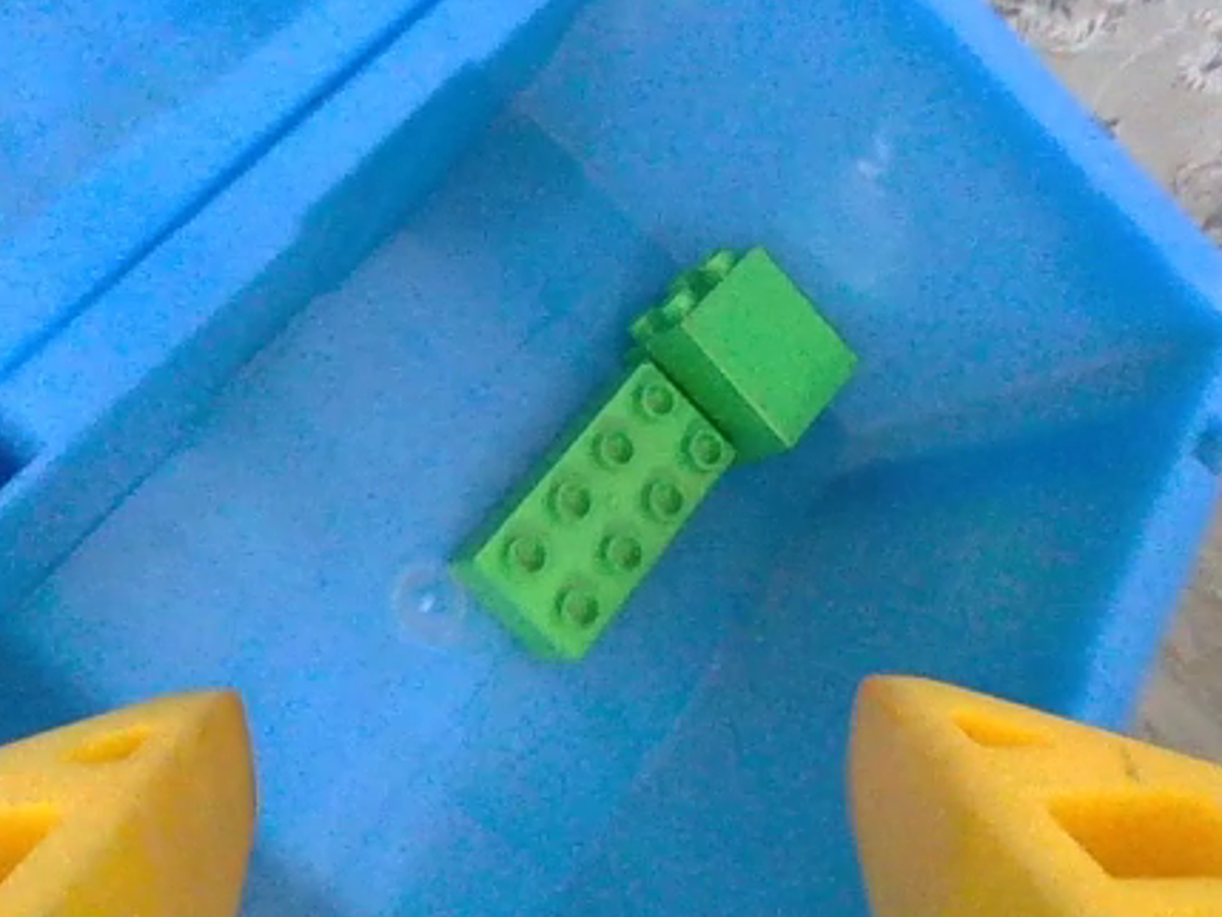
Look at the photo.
Is the measured width of the short green lego @ (767, 348) below 6 centimetres?
[A] Yes
[B] No
[A] Yes

In the photo, compared with the long green lego @ (602, 508), is the short green lego @ (767, 348) down or up?
[A] up
[B] down
[A] up

